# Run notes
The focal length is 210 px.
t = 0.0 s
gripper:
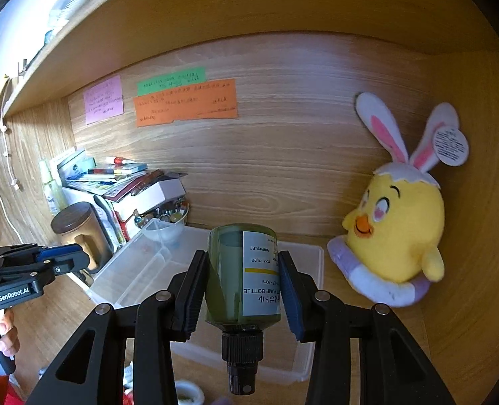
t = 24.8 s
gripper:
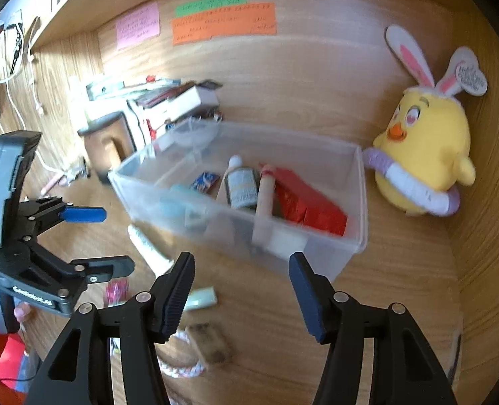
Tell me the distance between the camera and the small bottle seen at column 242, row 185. 0.216 meters
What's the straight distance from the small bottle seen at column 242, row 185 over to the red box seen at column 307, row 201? 0.072 meters
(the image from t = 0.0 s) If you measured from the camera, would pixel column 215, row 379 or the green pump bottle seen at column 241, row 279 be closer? the green pump bottle seen at column 241, row 279
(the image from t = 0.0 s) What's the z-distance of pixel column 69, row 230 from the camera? 0.231 meters
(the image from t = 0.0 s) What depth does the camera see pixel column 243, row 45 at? 0.241 meters
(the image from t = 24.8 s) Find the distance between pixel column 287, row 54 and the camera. 0.275 meters
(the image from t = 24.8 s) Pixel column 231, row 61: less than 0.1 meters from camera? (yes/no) no
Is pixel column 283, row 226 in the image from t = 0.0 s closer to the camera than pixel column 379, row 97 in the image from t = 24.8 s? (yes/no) no
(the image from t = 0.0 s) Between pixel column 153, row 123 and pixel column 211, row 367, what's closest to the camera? pixel column 211, row 367
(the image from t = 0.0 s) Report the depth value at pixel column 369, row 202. 0.229 meters
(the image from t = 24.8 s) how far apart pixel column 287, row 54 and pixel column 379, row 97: 0.168 meters
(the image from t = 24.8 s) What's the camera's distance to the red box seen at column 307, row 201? 0.175 meters
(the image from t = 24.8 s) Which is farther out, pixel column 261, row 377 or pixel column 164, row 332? pixel column 261, row 377
